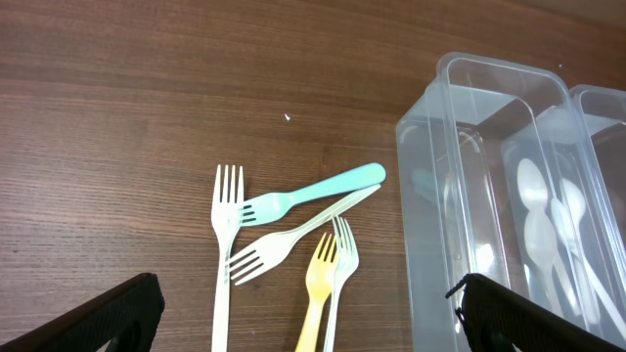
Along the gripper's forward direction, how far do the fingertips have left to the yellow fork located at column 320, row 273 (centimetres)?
Around 13.9 centimetres to go.
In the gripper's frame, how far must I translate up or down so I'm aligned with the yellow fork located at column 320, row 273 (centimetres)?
The up/down offset of the yellow fork located at column 320, row 273 from the tool axis, in the end effector's frame, is 12.4 centimetres down.
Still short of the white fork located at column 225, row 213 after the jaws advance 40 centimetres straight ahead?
no
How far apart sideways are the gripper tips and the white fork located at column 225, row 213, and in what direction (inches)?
2.9 inches left to line up with the white fork located at column 225, row 213.
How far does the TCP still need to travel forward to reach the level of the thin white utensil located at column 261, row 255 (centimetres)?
14.1 centimetres ahead.
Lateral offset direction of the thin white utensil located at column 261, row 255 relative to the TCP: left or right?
The answer is left.
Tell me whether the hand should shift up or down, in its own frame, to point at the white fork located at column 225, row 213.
In the gripper's own frame, pointing straight at the white fork located at column 225, row 213 requires the gripper to move down.
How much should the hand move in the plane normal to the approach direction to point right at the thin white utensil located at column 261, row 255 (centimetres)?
To center the thin white utensil located at column 261, row 255 on the tool axis, the gripper moves 4.2 centimetres left and 10.6 centimetres down.
